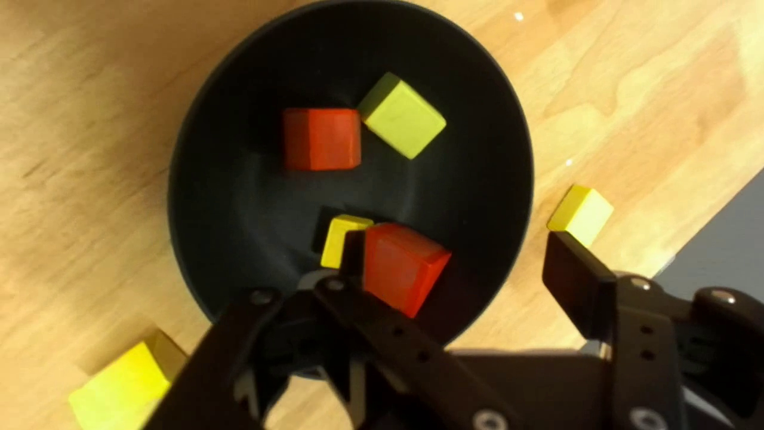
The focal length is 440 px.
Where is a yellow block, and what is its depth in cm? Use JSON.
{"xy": [585, 209], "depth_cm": 30.8}
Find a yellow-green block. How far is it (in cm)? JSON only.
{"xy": [399, 115], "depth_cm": 22.3}
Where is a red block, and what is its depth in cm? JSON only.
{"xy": [322, 130], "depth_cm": 20.3}
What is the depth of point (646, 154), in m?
0.342
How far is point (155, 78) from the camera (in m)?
0.208
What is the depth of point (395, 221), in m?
0.262
